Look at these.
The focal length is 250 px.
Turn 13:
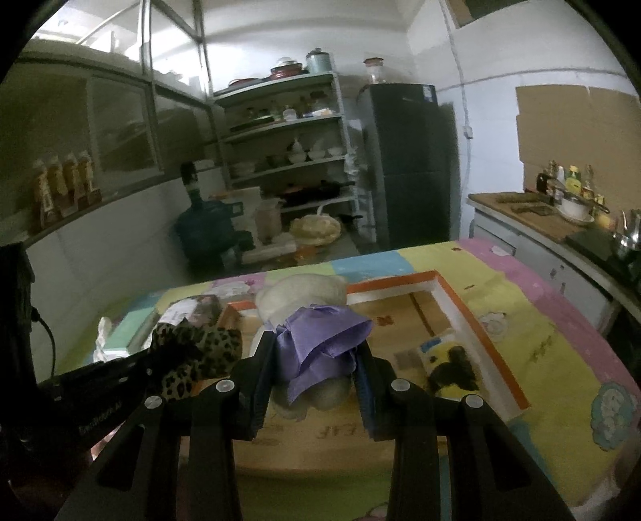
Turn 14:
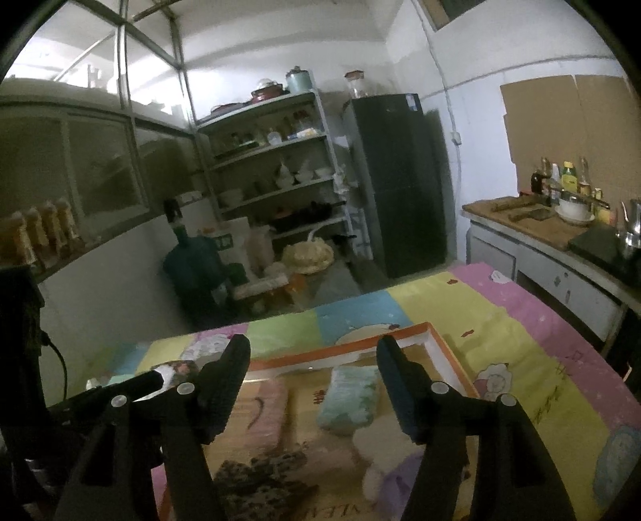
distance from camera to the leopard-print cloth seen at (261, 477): 0.15 m
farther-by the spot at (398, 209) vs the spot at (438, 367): 1.51 m
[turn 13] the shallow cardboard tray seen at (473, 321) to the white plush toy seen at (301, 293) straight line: 0.19 m
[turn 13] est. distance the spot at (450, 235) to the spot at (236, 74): 2.49 m
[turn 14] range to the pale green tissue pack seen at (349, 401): 0.21 m
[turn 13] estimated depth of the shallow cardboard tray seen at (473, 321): 0.22 m
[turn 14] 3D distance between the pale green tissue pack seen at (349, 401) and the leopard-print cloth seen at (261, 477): 0.11 m
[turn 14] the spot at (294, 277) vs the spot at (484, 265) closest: The spot at (484, 265)
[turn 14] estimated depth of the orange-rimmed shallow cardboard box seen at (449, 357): 0.22 m
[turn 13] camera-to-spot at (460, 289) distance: 0.31 m
